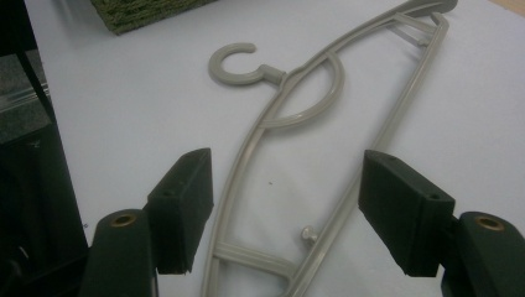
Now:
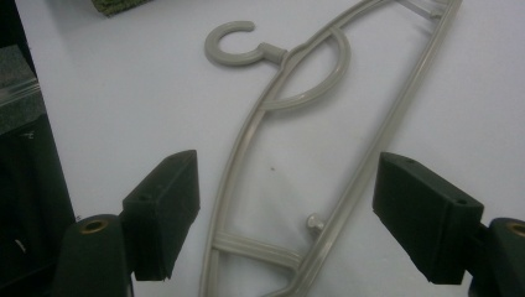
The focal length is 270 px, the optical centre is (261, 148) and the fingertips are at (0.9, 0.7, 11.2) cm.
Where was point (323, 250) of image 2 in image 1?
[316, 260]
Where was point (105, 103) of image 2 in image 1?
[113, 116]
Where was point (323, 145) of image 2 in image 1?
[318, 162]
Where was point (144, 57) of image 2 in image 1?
[151, 74]
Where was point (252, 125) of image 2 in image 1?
[252, 142]
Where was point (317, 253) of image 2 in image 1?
[311, 262]
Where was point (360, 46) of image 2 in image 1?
[354, 69]
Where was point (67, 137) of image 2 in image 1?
[76, 148]
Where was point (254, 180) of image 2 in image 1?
[253, 193]
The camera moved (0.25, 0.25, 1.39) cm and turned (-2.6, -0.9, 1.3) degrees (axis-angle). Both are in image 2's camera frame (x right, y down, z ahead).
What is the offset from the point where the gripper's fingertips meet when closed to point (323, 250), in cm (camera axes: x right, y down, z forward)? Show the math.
Same point in image 1: (316, 260)
Lens distortion: small
With the camera's turn undone = (316, 260) rotated by (2.6, 0.9, -1.3) degrees = (322, 245)
Disparity in y = 245 - 250 = -5 px, too small to triangulate
Depth by eye: about 15.8 cm
Right of the camera = (x - centre x) * depth / focal length = (323 - 261) * 15.8 / 270 = 3.6 cm
Down from the camera = (y - centre y) * depth / focal length = (250 - 148) * 15.8 / 270 = 6.0 cm
Offset = (right, down, depth) - fingertips = (3.6, 6.0, 15.8) - (0.9, 0.7, 11.2) = (2.7, 5.3, 4.6) cm
Between the fingers? no
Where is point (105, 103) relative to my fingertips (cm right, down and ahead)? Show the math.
Same point in image 1: (113, 116)
Lens distortion: small, but there's too little parallax to triangulate reliably
Depth by eye: about 22.3 cm
Right of the camera = (x - centre x) * depth / focal length = (105 - 261) * 22.3 / 270 = -12.9 cm
Down from the camera = (y - centre y) * depth / focal length = (103 - 148) * 22.3 / 270 = -3.7 cm
Offset = (right, down, depth) - fingertips = (-12.9, -3.7, 22.3) - (0.9, 0.7, 11.2) = (-13.8, -4.4, 11.1) cm
Between the fingers? no
